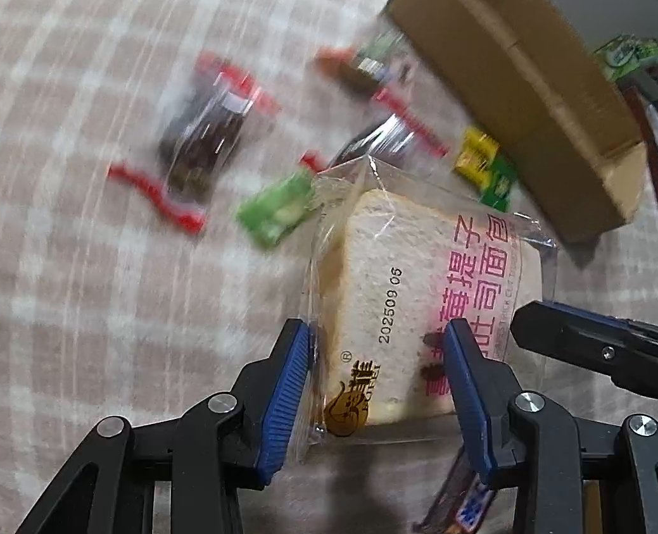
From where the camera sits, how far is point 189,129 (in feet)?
0.523

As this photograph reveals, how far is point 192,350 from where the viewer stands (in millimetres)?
162

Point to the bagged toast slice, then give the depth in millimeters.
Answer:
[418,289], 119 millimeters

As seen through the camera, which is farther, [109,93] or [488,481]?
[109,93]

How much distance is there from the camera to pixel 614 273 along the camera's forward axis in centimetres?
31.7

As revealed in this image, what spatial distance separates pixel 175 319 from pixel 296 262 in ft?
0.212

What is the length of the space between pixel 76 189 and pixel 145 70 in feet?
0.248

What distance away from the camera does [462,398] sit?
9.0cm

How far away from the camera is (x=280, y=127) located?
20.2 centimetres

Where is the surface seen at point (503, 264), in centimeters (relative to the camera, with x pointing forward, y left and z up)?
(13.7, -6.6, 0.0)

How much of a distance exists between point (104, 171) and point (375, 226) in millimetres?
133

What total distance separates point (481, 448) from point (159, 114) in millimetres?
196

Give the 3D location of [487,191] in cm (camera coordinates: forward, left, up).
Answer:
(25.3, -11.0, 5.2)

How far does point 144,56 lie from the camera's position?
0.577 ft

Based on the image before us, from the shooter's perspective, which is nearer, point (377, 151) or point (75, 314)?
point (75, 314)

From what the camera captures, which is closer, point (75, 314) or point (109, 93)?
point (75, 314)

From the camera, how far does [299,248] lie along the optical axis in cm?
19.3

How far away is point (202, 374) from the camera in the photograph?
0.161 metres
